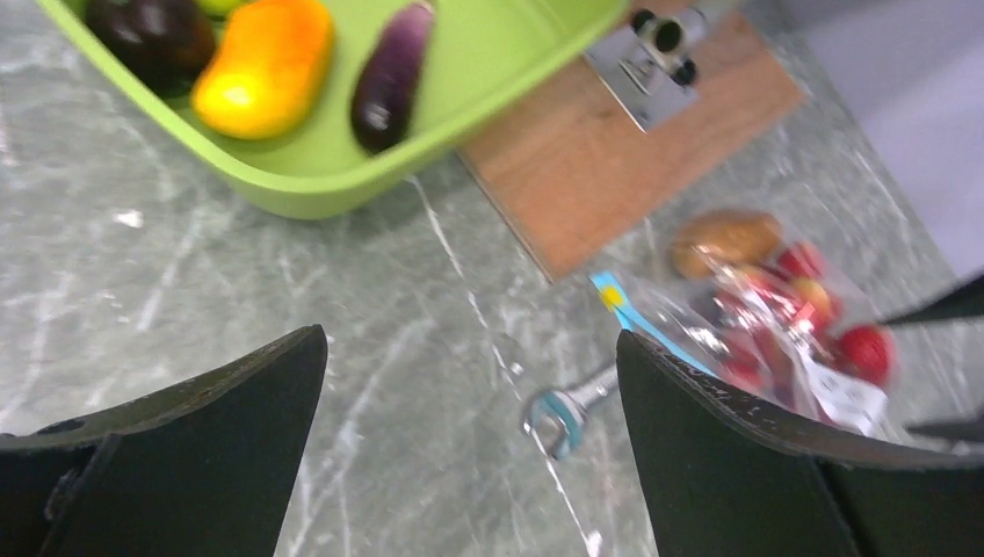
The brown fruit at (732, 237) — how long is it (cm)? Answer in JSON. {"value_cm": 9.2}
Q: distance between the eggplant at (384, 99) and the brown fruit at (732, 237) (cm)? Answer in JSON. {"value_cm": 27.8}
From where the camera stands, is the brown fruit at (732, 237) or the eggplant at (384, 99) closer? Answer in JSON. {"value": "eggplant"}
